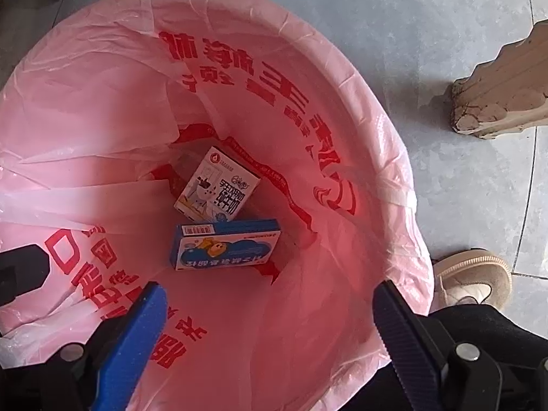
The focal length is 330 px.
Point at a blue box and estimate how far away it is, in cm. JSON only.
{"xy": [226, 243], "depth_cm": 34.0}
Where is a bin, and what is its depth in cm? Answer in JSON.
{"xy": [237, 383], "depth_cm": 18.5}
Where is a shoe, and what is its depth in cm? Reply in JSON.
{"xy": [473, 275], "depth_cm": 31.9}
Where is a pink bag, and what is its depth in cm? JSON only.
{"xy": [57, 115], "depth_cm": 18.7}
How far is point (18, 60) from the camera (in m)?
0.45
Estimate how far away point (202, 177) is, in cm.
35.5
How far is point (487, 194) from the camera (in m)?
0.37
